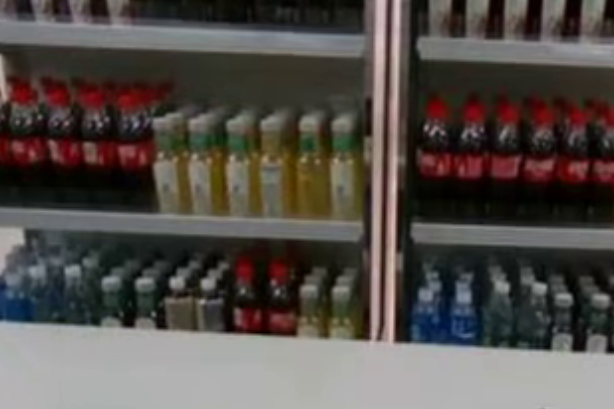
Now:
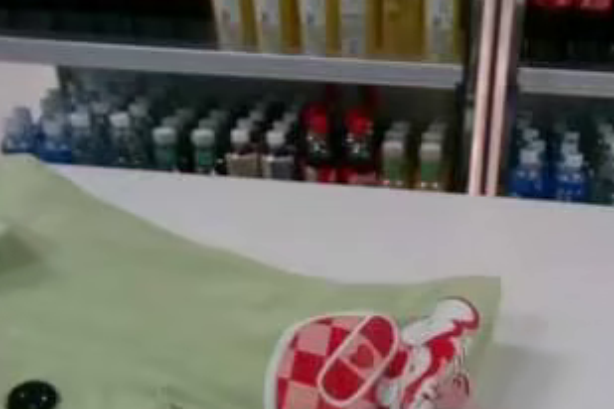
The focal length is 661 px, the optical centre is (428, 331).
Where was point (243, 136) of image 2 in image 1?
[180, 282]
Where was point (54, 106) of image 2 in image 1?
[17, 260]
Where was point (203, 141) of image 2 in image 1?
[145, 288]
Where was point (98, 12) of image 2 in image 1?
[58, 186]
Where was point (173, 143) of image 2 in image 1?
[119, 290]
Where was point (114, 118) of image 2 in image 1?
[68, 269]
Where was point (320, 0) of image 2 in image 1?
[244, 174]
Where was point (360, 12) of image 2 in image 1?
[278, 183]
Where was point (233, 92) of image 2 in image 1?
[174, 246]
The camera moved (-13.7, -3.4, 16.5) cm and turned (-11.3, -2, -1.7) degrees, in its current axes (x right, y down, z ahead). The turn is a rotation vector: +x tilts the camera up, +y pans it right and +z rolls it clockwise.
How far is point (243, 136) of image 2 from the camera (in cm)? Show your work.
Match in image 1: (180, 282)
Lens distortion: small
With the camera's turn undone = (180, 282) rotated by (11.3, 2, 1.7) degrees = (201, 141)
Shift in x = 201 - 243 = -42 px
Pixels from centre = 201 - 428 = -227 px
Depth = (focal length * move right - pixels from centre * move ahead) / shift = (661 * (-13.7) - (-227) * 16.5) / (-42) = (-9055.7 - (-3745.5)) / (-42) = -5310.2 / (-42) = 126.4 cm
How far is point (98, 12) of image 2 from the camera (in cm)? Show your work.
Match in image 1: (58, 186)
Lens distortion: small
With the camera's turn undone = (58, 186) rotated by (11.3, 2, 1.7) degrees = (71, 34)
Shift in x = 71 - 98 = -27 px
Pixels from centre = 71 - 428 = -357 px
Depth = (focal length * move right - pixels from centre * move ahead) / shift = (661 * (-13.7) - (-357) * 16.5) / (-27) = (-9055.7 - (-5890.5)) / (-27) = -3165.2 / (-27) = 117.2 cm
